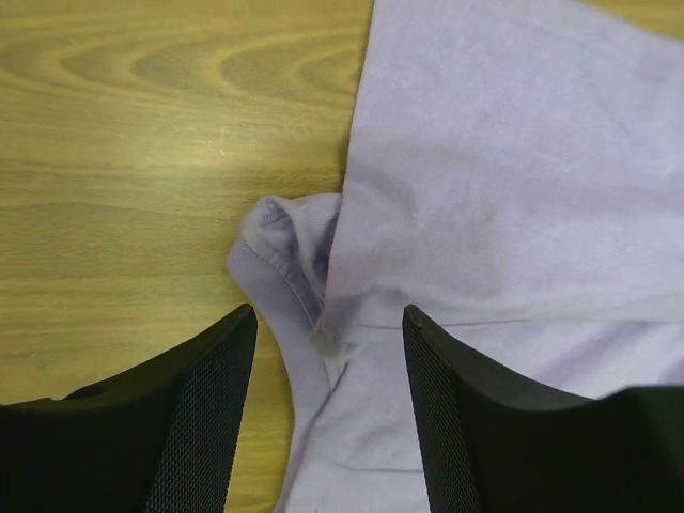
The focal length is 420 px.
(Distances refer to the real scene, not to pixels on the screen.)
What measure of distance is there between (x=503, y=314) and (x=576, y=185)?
7.5 cm

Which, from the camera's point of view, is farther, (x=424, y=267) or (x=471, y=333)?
(x=471, y=333)

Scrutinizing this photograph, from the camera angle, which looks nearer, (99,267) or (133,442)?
(133,442)

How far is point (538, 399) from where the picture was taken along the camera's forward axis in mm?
67

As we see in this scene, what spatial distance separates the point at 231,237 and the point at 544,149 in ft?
0.512

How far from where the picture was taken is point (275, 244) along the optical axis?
0.184 meters

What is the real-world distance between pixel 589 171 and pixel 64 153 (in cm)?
24.3

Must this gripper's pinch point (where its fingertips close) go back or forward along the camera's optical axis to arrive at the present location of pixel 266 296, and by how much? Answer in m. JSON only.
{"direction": "forward", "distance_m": 0.045}

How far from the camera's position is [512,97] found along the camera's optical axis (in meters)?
0.196

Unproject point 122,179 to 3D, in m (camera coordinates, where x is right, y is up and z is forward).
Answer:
(-0.096, 0.036, 0.180)

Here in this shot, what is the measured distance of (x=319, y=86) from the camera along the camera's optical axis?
0.604ft

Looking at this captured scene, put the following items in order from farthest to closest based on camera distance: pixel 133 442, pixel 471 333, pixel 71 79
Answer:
pixel 471 333 > pixel 71 79 > pixel 133 442

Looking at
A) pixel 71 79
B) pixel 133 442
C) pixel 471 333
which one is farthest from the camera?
pixel 471 333

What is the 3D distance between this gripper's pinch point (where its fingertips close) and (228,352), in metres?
0.044

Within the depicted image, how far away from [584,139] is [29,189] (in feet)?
0.838

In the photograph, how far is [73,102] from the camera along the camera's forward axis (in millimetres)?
172

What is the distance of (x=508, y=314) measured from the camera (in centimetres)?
20.0

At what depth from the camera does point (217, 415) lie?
10.4 cm

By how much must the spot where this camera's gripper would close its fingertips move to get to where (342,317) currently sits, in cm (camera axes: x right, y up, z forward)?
(0.5, -0.5, 2.6)

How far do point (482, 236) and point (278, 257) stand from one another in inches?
3.72

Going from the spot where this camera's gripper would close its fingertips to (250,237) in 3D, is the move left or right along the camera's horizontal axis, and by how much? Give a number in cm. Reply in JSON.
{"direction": "left", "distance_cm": 3.4}

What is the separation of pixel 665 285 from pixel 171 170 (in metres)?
0.251

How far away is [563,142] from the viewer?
20.4 cm

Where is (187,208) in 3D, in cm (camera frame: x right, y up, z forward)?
(-7.0, 2.3, 18.6)

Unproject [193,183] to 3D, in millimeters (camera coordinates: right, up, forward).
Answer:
(-67, 35, 184)

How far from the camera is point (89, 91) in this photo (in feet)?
0.563

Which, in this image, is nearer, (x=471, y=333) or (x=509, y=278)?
(x=509, y=278)
